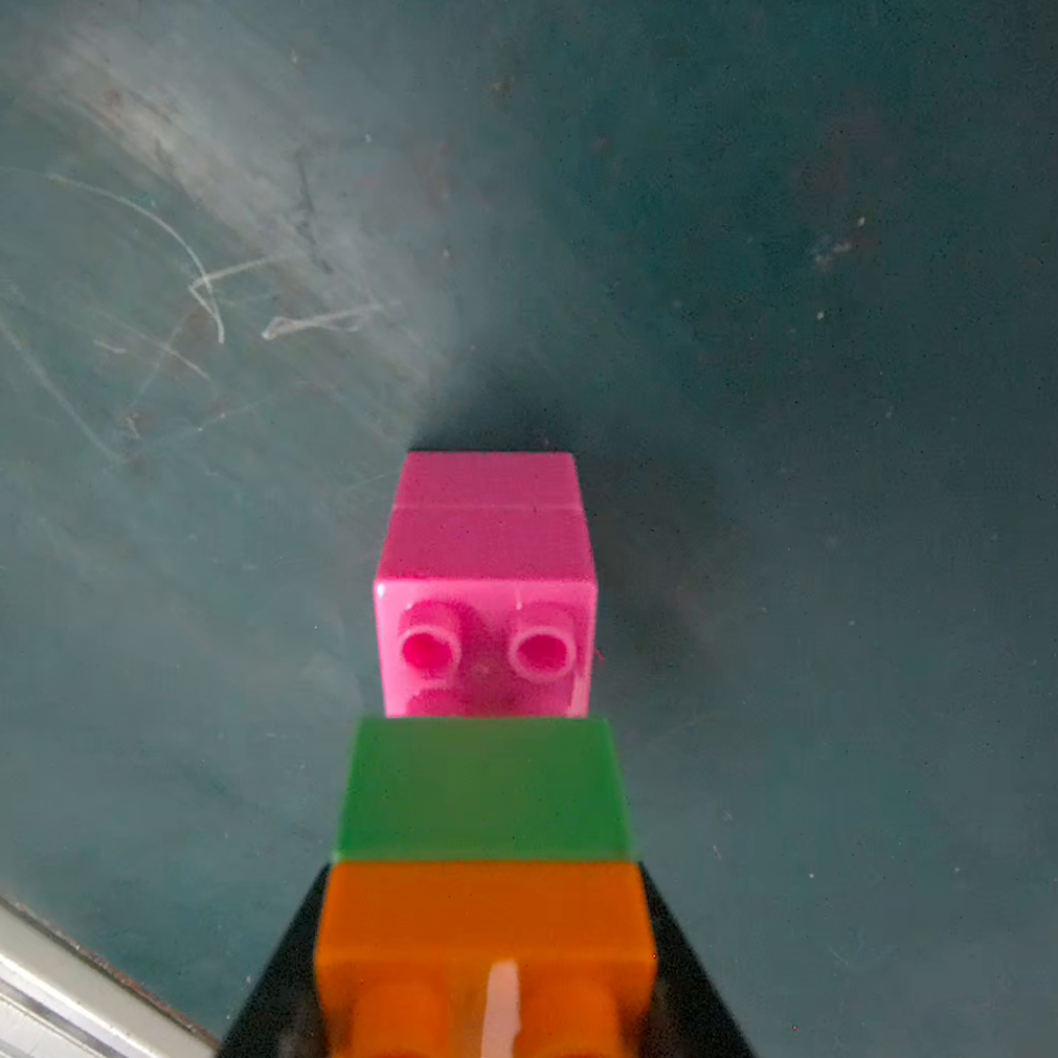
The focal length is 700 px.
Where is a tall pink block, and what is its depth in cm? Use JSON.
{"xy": [485, 571], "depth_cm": 10.1}
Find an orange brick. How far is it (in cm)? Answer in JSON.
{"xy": [485, 968], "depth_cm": 6.6}
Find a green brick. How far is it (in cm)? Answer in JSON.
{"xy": [464, 789], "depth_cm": 7.9}
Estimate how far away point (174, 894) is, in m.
0.201
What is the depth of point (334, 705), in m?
0.165
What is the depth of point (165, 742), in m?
0.173
